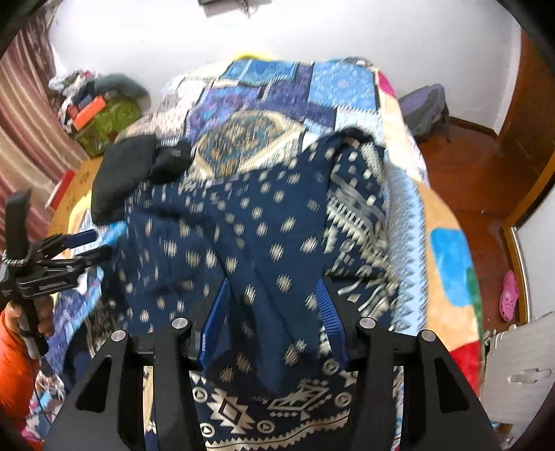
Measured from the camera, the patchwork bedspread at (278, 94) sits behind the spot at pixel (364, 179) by 11.6 inches.
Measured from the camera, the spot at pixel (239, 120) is 14.4 inches away.
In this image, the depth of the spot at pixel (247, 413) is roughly 4.4 inches.
